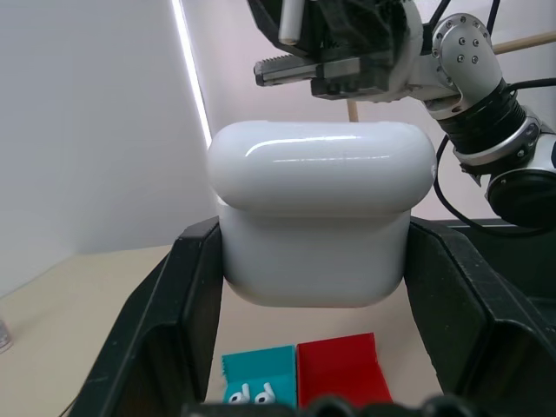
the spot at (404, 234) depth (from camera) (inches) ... 3.5
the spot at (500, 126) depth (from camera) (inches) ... 10.4
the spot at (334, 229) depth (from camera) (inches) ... 3.4
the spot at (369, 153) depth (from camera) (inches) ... 2.8
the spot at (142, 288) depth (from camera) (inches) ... 2.6
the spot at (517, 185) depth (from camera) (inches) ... 10.9
